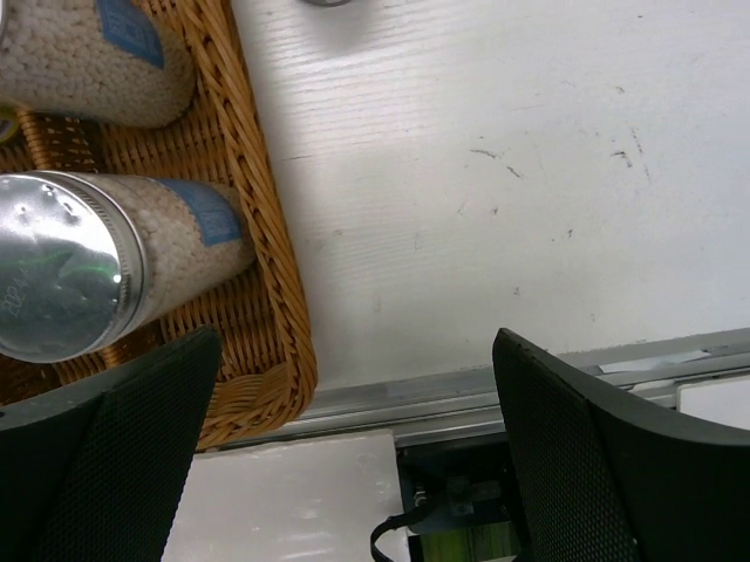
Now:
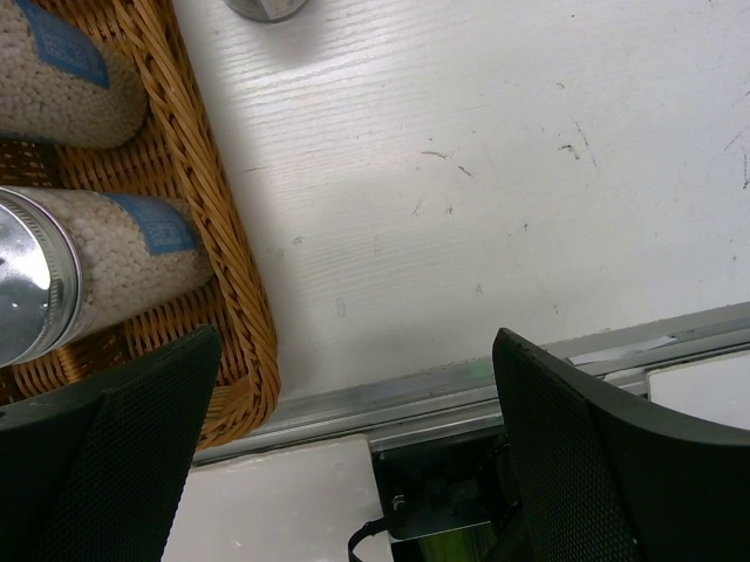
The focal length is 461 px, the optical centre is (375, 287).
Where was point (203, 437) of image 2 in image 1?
[236, 426]
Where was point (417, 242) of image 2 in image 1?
[459, 242]
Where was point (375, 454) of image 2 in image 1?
[399, 450]
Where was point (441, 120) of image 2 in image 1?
[494, 118]
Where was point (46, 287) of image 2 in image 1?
[116, 282]
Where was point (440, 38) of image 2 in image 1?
[500, 32]
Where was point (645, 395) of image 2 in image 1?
[673, 407]
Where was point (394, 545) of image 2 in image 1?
[409, 538]
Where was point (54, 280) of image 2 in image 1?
[124, 275]
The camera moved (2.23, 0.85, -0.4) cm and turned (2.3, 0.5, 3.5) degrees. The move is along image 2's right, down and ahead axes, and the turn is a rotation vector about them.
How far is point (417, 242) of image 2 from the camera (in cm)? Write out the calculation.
Same point in image 1: (459, 242)
Lens distortion: small
Without the rotation = (459, 242) rotated by (-2.3, -0.5, -3.5) degrees = (452, 256)
Shift in x = 452 − 417 = 35 px
Pixels from centre = 452 − 375 = 77 px
Depth = (focal length × move right − pixels from centre × move ahead) ÷ shift = (461 × 2.23 − 77 × (-0.4)) ÷ 35 = (1028.03 − (-30.8)) ÷ 35 = 1058.83 ÷ 35 = 30.3 cm
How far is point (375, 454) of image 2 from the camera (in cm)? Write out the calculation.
Same point in image 1: (399, 450)
Lens distortion: small
Without the rotation = (399, 450) rotated by (-2.3, -0.5, -3.5) degrees = (406, 469)
Shift in x = 406 − 375 = 31 px
Pixels from centre = 406 − 375 = 31 px
Depth = (focal length × move right − pixels from centre × move ahead) ÷ shift = (461 × 2.23 − 31 × (-0.4)) ÷ 31 = (1028.03 − (-12.4)) ÷ 31 = 1040.43 ÷ 31 = 33.6 cm
